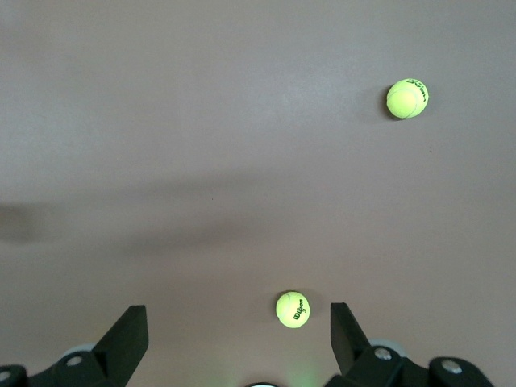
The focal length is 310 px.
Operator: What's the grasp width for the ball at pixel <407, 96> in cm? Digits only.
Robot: 6.6
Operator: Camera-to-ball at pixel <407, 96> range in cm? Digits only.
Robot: 52.7
